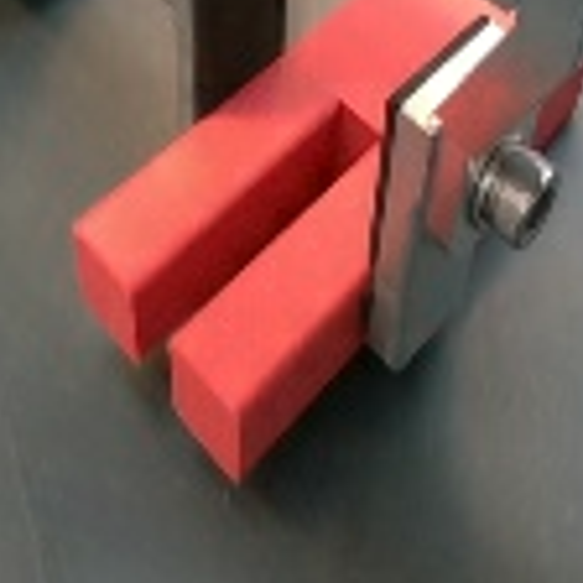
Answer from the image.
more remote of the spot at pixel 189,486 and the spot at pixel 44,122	spot at pixel 44,122
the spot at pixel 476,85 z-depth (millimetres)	109
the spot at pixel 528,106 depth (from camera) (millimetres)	113
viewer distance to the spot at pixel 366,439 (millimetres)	142
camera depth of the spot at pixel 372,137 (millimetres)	148
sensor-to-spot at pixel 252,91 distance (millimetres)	151
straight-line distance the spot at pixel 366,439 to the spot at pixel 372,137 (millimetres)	40
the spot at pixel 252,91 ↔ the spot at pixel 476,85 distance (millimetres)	53
